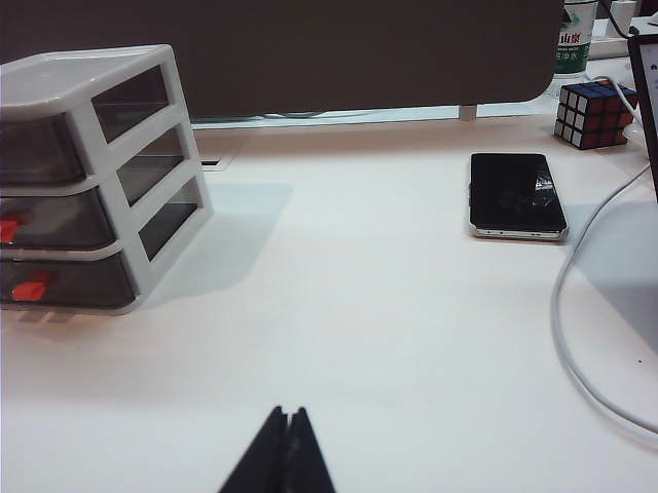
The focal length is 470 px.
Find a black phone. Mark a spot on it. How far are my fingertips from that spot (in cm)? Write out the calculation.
Where the fingertips would meet: at (291, 426), depth: about 9.6 cm
Black phone: at (517, 192), depth: about 43.5 cm
Ahead = object depth - fingertip depth = 43.5 - 9.6 = 33.9 cm
Right of the fingertips: about 17.8 cm
Down from the fingertips: about -8.6 cm
Distance = sqrt(ahead^2 + right^2 + down^2) = sqrt(33.9^2 + 17.8^2 + (-8.6)^2) = 39.2 cm
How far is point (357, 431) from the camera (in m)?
0.25
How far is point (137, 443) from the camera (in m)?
0.26
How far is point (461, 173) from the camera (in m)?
0.51
